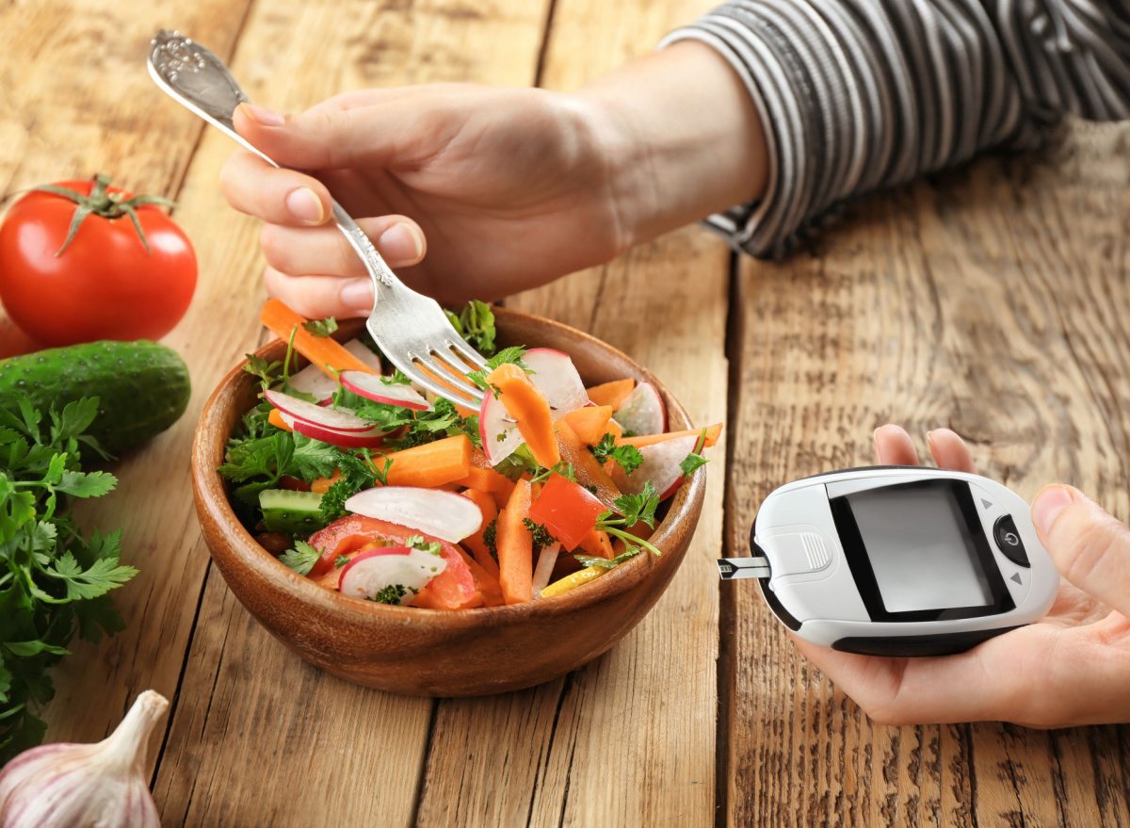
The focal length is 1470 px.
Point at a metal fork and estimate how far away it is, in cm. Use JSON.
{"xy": [395, 301], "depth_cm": 51.8}
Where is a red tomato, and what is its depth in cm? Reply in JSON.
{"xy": [382, 530], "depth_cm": 44.2}
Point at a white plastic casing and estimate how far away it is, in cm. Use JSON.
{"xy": [831, 576], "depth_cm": 45.5}
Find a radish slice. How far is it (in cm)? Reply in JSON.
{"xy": [420, 511], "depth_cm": 44.0}
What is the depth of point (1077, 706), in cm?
45.5
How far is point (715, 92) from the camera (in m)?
0.664
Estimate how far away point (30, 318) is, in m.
0.566
